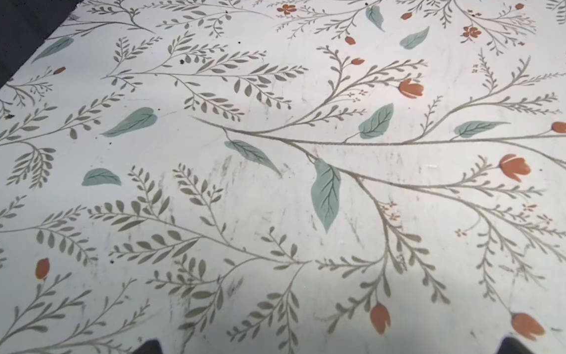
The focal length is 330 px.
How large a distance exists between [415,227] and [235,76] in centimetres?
15.0

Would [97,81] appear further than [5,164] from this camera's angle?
Yes

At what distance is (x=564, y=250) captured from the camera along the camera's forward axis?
0.132 m

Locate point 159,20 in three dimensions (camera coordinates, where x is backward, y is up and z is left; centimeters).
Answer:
(-28.7, 12.0, 9.8)

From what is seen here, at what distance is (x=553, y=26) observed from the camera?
213mm

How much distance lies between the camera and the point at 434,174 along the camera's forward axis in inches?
6.48

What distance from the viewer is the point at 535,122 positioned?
0.561ft

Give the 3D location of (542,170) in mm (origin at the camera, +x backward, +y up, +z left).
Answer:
(-155, 3, -133)

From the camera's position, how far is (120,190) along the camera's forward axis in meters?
0.192

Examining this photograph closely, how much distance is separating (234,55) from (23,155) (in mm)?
139

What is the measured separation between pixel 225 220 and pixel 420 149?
0.108 meters

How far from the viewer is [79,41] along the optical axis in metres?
0.286

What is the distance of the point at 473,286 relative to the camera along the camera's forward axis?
5.20 inches

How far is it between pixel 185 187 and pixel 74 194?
60 millimetres

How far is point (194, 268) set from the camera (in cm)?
16.0

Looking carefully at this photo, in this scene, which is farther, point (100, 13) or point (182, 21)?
point (100, 13)

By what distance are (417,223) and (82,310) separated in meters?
0.152

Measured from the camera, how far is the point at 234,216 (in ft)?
0.563

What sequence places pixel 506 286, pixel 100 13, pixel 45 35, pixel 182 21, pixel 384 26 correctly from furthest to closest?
pixel 45 35 → pixel 100 13 → pixel 182 21 → pixel 384 26 → pixel 506 286

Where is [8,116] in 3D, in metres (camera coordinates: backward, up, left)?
(-0.243, 0.037, 0.175)

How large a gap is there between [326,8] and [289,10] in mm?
30

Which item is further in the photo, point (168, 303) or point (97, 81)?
point (97, 81)

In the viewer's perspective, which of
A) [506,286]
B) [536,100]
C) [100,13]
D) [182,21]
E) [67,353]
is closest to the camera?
[506,286]
